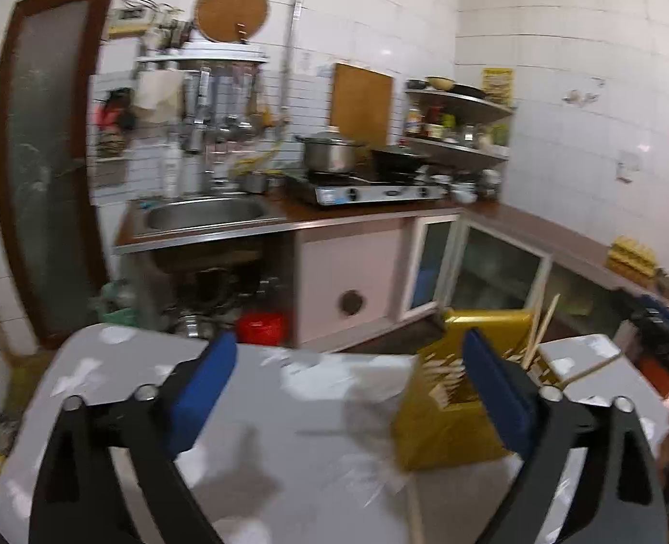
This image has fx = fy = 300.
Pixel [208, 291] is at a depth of 1.287m.
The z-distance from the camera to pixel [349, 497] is 0.236m.
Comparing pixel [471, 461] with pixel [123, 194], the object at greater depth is pixel [123, 194].
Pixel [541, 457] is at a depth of 0.047m.
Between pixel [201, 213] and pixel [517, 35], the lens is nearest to pixel [201, 213].
